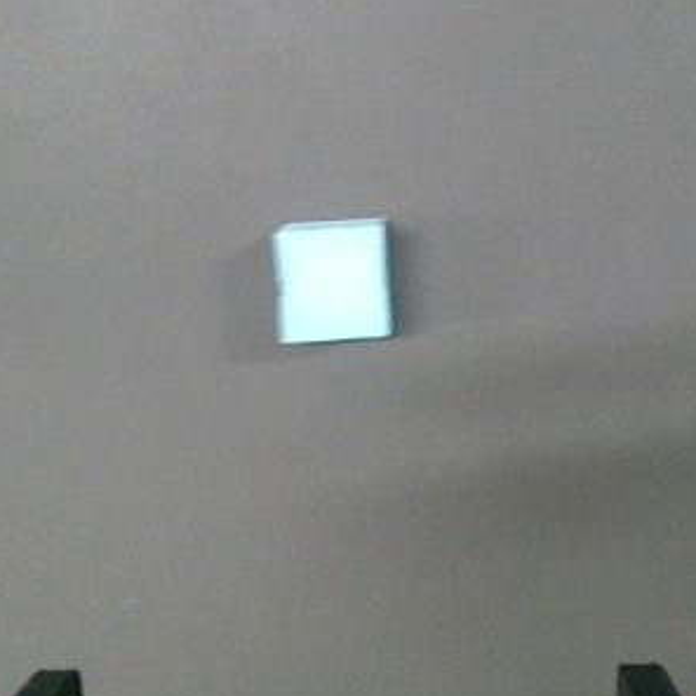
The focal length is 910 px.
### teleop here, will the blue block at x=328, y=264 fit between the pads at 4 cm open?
No

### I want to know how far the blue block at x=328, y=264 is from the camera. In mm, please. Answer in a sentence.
The range from the camera to the blue block at x=328, y=264 is 499 mm.

